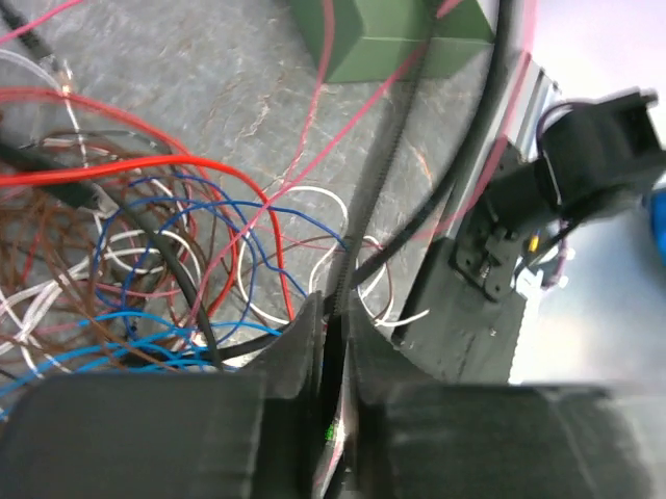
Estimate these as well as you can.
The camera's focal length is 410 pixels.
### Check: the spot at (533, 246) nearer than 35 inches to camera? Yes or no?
yes

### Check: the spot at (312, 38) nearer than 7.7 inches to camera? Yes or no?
no

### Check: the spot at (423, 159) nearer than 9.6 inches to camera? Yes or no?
no

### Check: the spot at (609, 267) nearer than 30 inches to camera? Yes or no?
yes

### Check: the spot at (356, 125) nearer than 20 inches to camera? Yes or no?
yes

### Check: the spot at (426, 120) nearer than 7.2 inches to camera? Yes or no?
no

